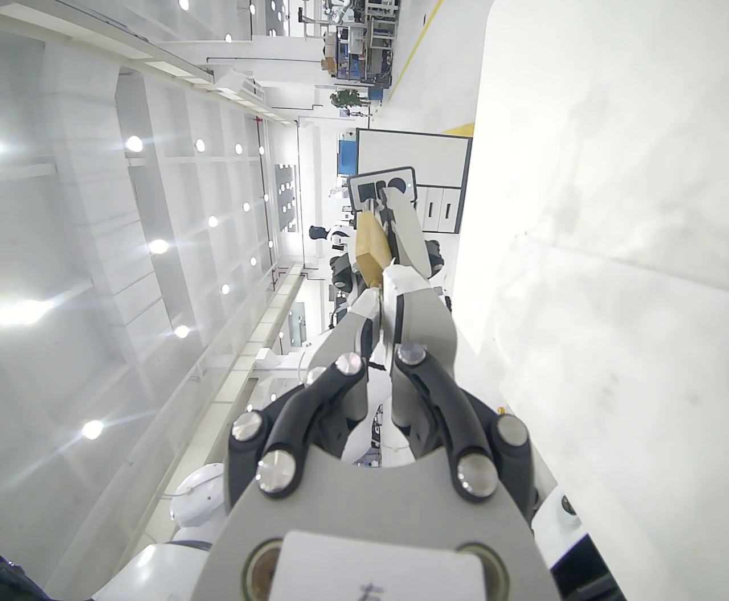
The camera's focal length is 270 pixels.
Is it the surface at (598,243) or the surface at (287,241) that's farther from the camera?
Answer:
surface at (287,241)
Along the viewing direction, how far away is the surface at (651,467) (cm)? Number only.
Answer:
19.7
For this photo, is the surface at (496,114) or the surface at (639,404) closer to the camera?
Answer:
surface at (639,404)
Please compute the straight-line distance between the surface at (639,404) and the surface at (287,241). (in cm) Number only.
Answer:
700.2
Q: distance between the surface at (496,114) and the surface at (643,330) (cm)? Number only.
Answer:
38.4
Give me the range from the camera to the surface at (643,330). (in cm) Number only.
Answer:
20.9
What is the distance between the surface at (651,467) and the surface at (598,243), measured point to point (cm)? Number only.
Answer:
18.8
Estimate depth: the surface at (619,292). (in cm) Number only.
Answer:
23.0
